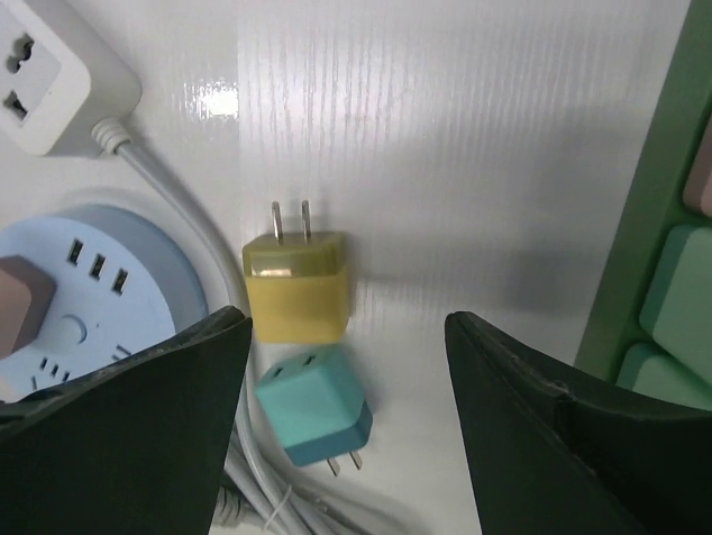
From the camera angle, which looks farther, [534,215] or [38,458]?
[534,215]

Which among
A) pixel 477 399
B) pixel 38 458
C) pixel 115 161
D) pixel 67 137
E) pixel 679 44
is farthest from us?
pixel 115 161

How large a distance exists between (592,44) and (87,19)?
0.213m

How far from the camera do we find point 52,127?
0.575 ft

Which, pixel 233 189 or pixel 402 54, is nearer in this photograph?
pixel 402 54

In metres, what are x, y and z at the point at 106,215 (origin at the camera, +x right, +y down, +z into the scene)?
(-0.115, -0.024, 0.201)

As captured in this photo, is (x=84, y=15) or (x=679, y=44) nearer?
(x=679, y=44)

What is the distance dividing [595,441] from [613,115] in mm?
155

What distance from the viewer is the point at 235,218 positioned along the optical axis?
0.207 meters

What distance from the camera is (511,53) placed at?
17.1 cm

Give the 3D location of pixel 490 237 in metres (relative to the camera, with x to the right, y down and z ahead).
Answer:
(0.058, -0.013, 0.192)

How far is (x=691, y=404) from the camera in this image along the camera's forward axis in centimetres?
12.9

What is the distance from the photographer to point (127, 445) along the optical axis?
7.1cm

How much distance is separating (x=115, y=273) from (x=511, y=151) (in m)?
0.177

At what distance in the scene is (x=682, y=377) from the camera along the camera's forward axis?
0.135 metres

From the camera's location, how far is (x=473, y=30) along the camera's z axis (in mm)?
171

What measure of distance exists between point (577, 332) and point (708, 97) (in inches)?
4.02

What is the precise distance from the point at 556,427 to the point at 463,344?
57mm

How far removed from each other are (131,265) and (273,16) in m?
0.121

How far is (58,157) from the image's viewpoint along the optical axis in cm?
21.1

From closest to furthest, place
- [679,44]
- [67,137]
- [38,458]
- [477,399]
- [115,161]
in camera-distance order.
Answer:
[38,458] < [477,399] < [679,44] < [67,137] < [115,161]

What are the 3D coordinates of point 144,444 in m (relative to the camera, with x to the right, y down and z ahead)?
(-0.037, 0.031, 0.077)

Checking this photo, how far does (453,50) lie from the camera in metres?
0.174
